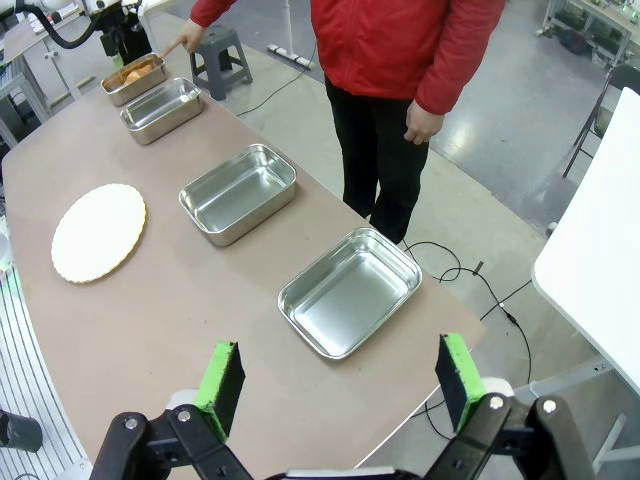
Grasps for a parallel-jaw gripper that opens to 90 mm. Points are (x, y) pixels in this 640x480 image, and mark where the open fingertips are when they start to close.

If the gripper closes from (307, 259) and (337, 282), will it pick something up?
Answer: Yes

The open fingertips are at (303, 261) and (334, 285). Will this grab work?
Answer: Yes

